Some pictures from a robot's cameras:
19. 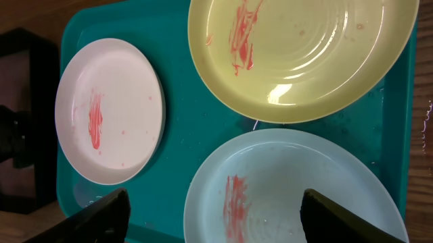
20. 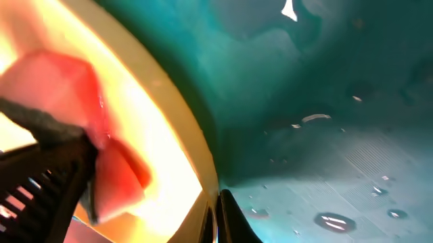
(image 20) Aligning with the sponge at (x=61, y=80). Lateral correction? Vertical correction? 6.6cm left, 4.8cm up
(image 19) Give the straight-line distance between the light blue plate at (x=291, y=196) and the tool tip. Roughly 13.9cm
